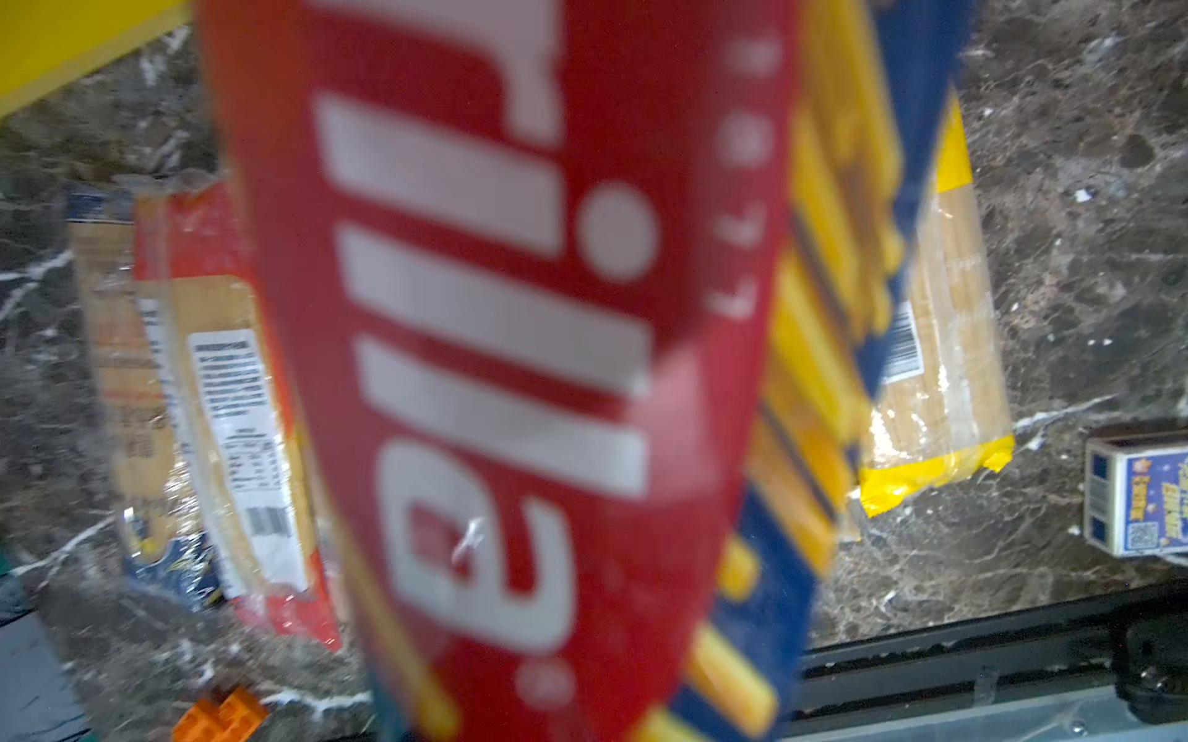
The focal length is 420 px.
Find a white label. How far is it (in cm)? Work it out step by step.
Pixel: (224, 353)
Edge pixels: (219, 331), (284, 583)
Size in pixels = √((284 - 219)² + (583 - 331)²) = 260 px
Physical size ≈ 15.7 cm
Distance from the camera = focal length · physical size / size in pixels = 420 · 15.7 / 260 = 25.4 cm
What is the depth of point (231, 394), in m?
0.24
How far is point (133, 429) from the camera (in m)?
0.27
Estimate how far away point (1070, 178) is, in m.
0.23
